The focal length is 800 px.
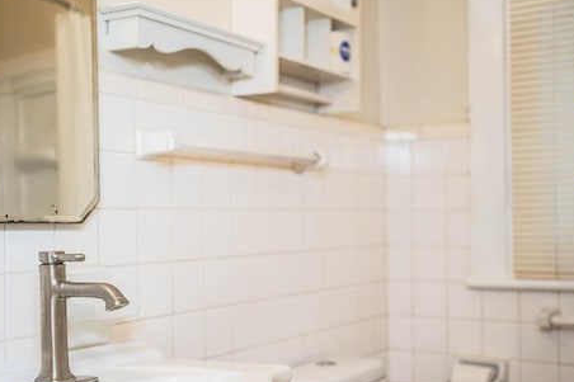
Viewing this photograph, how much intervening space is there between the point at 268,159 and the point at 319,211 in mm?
426

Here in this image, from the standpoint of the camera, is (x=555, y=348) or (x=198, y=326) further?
(x=555, y=348)

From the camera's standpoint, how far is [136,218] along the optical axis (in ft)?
5.58

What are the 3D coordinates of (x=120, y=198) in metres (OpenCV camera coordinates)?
(-0.35, 0.02, 1.66)

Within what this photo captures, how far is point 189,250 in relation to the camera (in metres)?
1.86

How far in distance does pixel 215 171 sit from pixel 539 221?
1.12 metres

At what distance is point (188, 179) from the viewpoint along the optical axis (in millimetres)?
1861

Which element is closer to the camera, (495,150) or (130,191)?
(130,191)

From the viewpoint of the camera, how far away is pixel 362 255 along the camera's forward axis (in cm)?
265

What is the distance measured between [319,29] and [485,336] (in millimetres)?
1122

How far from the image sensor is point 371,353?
2661 millimetres

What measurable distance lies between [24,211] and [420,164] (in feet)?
5.27

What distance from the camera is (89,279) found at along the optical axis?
59.4 inches

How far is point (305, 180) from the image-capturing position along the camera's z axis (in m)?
2.35

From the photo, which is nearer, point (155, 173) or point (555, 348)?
point (155, 173)

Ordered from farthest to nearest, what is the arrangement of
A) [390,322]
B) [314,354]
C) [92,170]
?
[390,322] > [314,354] > [92,170]

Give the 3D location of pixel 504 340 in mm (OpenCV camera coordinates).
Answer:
(690, 476, 2572)

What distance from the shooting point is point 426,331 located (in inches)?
107

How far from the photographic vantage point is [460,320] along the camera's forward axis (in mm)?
2658

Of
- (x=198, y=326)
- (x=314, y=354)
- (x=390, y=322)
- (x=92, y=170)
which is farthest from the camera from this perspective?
(x=390, y=322)

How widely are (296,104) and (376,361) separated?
0.77 meters

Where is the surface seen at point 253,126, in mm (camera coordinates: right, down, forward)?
(-88, -169, 2107)

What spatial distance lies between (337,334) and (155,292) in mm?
873
